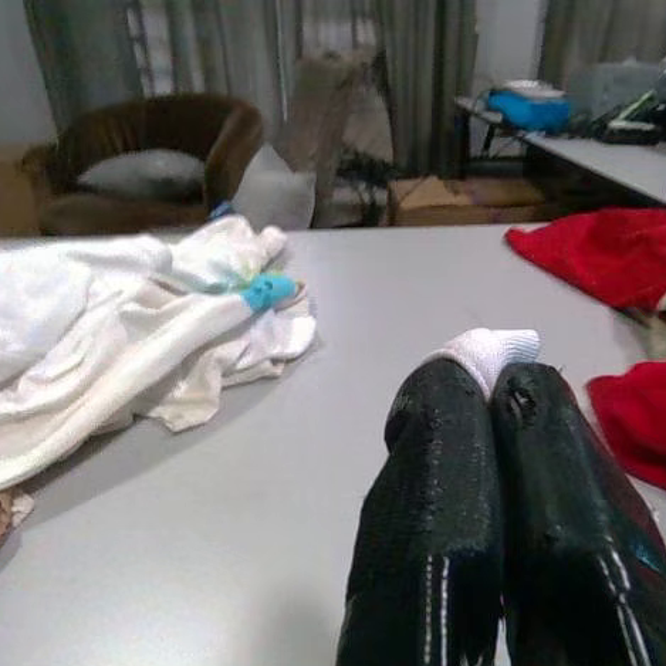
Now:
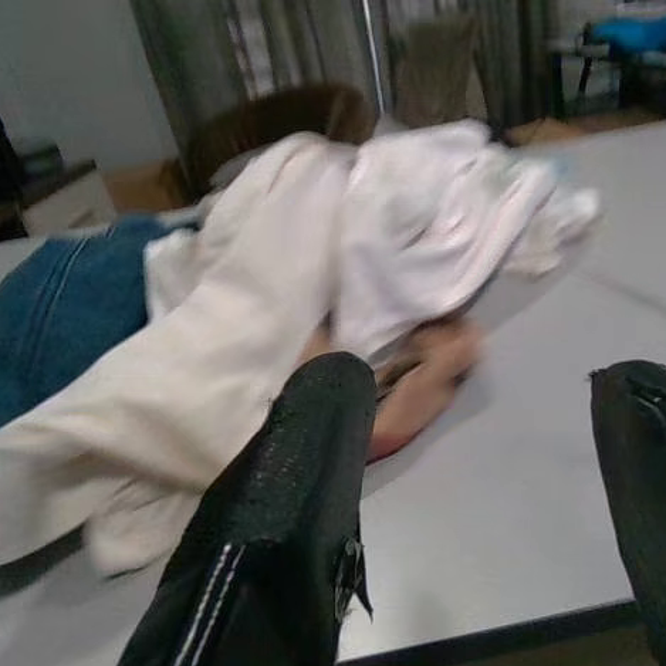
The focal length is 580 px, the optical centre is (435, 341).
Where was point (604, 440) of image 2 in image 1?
on the gripper
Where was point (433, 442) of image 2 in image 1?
out of view
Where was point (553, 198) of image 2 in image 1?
[242, 332]
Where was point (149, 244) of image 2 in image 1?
out of view
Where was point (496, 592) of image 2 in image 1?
out of view
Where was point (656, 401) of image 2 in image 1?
on the gripper
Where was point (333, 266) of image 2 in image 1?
out of view
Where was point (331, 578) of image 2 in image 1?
on the gripper
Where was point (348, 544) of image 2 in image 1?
on the gripper
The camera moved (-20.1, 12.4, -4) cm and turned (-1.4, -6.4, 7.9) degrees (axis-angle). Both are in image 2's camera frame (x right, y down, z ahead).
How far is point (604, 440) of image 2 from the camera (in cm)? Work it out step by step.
In image 1: it moves with the camera, so can't triangulate
Estimated depth: about 9.7 cm
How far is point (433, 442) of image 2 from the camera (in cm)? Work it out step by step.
In image 1: out of view, so can't triangulate
Estimated depth: about 29.9 cm
